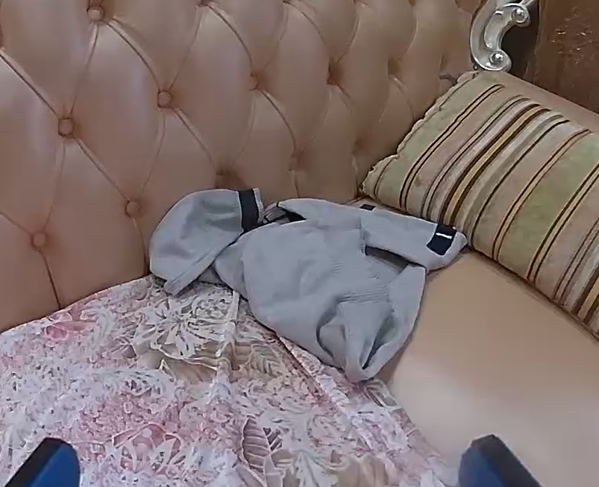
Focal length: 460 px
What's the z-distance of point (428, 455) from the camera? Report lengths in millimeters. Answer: 379
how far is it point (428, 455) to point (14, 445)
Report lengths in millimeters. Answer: 384
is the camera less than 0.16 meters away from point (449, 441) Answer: no
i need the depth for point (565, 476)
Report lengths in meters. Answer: 0.355
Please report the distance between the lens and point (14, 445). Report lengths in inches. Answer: 13.0
